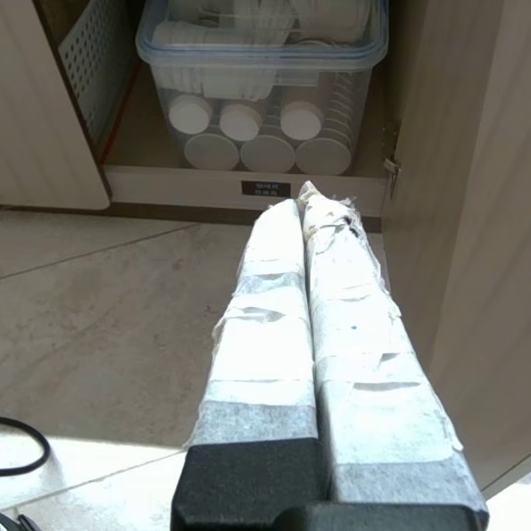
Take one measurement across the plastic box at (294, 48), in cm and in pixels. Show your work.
Actual span ≈ 29.9 cm
Edge pixels: (137, 48), (386, 48)
Span in pixels = 386 - 137 = 249 px
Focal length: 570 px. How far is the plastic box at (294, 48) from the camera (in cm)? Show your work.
Distance from the camera = focal length * actual span / span in pixels = 570 * 29.9 / 249 = 68.4 cm
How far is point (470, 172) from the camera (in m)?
0.461
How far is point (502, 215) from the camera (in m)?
0.395
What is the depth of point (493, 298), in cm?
41.7
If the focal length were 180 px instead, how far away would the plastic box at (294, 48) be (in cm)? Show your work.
Distance from the camera = focal length * actual span / span in pixels = 180 * 29.9 / 249 = 21.6 cm
